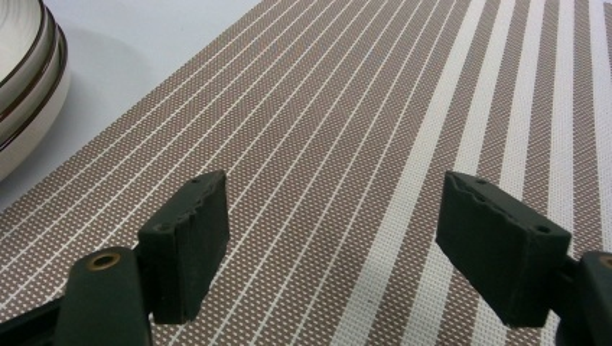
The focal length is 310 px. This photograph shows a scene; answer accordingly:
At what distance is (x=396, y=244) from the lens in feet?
0.444

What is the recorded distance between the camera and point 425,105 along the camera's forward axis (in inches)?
7.35

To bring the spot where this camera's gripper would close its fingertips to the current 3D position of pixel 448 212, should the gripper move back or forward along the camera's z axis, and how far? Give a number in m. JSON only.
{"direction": "back", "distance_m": 0.020}

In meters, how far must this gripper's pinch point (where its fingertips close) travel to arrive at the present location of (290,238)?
0.035

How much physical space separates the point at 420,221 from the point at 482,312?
4.2cm

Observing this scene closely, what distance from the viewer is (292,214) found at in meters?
0.142

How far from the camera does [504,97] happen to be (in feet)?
0.636

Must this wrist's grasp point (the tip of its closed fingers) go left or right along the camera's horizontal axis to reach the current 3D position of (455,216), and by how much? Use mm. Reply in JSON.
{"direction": "right", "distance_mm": 34}

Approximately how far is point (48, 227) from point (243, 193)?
0.277 ft

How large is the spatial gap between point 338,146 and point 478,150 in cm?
7.6

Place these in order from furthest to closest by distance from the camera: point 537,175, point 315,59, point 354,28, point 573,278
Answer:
point 354,28 > point 315,59 > point 537,175 > point 573,278

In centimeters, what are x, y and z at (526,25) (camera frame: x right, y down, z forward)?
(17.4, -11.6, 24.5)

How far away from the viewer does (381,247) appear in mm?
135

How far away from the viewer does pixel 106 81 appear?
19.1 centimetres

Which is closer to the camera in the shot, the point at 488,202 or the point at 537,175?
the point at 488,202

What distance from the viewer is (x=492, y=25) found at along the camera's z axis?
0.798 ft

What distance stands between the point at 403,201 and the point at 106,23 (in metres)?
0.241

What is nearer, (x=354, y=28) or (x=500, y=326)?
(x=500, y=326)

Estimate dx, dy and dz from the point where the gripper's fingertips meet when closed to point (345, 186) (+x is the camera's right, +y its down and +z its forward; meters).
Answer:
(0.011, 0.001, 0.039)

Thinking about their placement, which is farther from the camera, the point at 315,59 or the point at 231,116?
the point at 315,59

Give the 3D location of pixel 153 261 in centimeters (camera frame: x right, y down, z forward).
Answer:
(-3.1, 1.9, 6.5)

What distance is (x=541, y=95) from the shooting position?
19.6cm

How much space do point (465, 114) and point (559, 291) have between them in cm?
13.9

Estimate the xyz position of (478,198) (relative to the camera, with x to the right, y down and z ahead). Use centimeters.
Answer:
(4.5, 0.7, 8.1)

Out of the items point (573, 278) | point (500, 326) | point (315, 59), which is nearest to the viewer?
point (573, 278)

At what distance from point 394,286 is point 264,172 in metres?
0.078

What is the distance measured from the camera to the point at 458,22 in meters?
0.243
